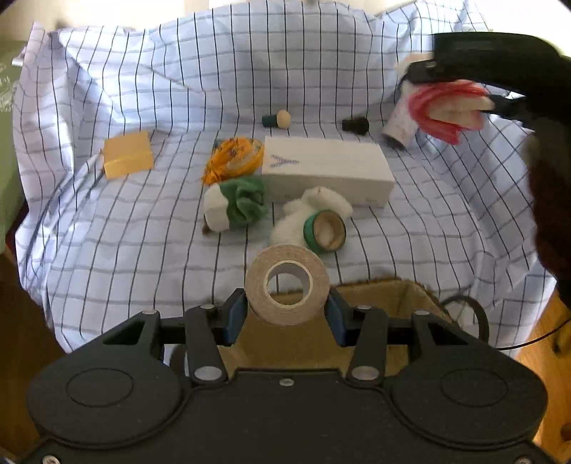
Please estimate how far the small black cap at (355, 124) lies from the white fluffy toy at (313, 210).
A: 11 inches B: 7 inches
A
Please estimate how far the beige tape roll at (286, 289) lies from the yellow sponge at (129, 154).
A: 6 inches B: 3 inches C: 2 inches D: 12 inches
D
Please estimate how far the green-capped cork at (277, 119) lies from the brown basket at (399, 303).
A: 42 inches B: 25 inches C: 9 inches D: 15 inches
D
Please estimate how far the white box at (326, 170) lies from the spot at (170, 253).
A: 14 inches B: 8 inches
B
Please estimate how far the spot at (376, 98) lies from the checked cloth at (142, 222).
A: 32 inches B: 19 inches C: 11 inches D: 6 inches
B
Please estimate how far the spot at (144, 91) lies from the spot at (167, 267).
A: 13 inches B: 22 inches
A
